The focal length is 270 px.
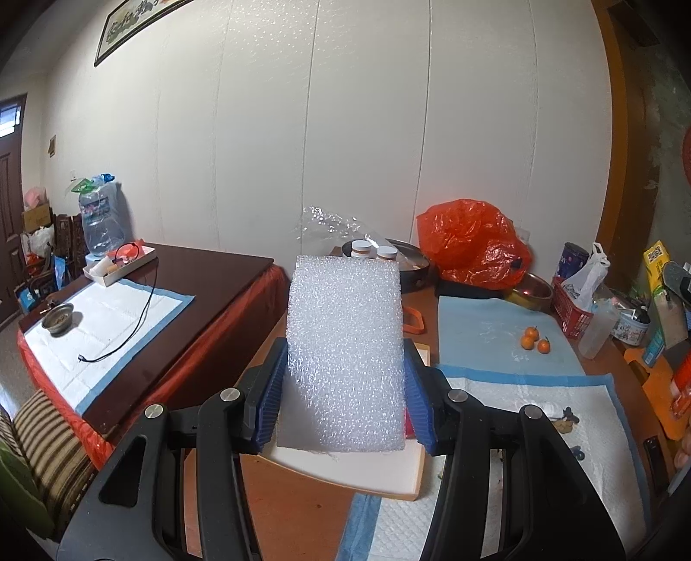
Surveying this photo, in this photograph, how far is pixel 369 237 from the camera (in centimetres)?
79.1

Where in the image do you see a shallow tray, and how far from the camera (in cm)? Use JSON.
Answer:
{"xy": [389, 477], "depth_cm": 26.8}

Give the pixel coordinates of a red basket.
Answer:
[572, 311]

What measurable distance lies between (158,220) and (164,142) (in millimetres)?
403

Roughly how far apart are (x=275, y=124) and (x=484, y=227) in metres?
0.763

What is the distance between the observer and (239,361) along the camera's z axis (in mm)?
732

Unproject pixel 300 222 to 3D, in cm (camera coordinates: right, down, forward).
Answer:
(-14.2, -20.4, 87.6)

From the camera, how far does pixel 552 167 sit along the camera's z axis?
25.39 inches

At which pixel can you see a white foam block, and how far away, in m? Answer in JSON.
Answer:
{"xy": [346, 350], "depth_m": 0.112}

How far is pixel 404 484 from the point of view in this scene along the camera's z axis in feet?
0.846

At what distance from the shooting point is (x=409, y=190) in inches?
32.36

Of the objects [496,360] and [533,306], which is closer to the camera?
[496,360]

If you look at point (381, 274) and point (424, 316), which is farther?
point (424, 316)

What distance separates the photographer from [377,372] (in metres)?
0.108

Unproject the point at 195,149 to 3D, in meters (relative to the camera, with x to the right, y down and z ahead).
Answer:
(-0.621, -0.562, 0.903)

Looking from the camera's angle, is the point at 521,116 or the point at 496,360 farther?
the point at 521,116

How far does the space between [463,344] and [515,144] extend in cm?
68.1

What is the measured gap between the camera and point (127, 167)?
3.308 ft

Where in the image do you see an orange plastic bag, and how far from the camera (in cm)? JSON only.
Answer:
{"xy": [473, 244], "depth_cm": 62.0}

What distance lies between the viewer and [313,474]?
27.0 cm

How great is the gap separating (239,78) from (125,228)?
1.102 meters
